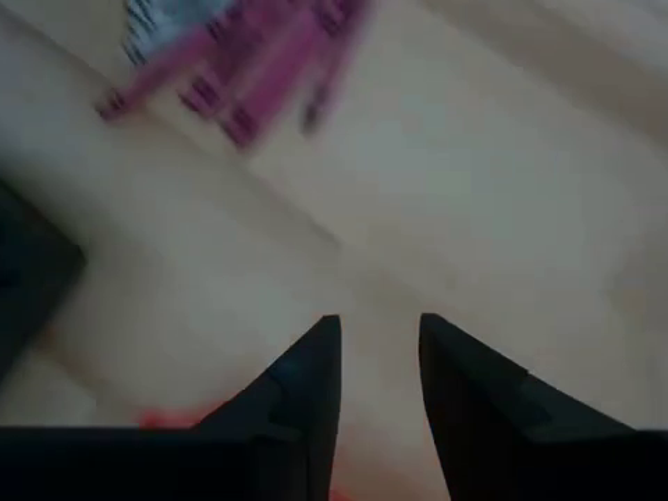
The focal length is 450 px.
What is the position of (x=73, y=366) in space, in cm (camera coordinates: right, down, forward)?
(-13.4, 6.0, 23.2)

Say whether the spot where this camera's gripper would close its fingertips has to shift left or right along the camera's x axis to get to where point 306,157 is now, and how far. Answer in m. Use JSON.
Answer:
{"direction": "left", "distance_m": 0.024}

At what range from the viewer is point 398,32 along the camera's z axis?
0.673 feet

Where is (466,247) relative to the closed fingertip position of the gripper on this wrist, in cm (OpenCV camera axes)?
(4.7, -2.1, 9.0)

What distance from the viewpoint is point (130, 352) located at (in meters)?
0.226

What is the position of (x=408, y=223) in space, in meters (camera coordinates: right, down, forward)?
(0.034, -0.012, 0.203)

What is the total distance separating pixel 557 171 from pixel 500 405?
0.158 metres

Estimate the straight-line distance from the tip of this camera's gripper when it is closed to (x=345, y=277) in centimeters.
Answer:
9.9

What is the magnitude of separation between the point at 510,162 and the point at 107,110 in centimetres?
19.5

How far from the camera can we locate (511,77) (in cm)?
19.6

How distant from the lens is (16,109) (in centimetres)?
23.9

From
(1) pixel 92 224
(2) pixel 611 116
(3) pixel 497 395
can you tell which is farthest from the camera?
(1) pixel 92 224

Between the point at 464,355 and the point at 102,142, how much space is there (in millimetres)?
219

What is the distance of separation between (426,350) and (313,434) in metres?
0.042

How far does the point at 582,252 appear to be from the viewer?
190mm

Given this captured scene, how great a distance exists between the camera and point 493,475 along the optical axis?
6.6 centimetres

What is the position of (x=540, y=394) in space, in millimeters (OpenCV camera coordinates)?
(30, 21, 66)

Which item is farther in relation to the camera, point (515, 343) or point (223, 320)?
point (223, 320)

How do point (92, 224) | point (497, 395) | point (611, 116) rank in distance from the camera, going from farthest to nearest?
point (92, 224) → point (611, 116) → point (497, 395)

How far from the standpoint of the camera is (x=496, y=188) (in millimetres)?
197

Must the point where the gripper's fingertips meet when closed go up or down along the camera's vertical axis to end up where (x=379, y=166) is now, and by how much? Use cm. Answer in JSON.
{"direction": "up", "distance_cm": 5.7}

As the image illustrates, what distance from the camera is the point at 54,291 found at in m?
0.212

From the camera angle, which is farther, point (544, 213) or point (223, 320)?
point (223, 320)

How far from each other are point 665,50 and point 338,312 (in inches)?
7.00

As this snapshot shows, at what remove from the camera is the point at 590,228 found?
7.48 inches

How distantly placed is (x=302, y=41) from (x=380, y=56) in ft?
0.120
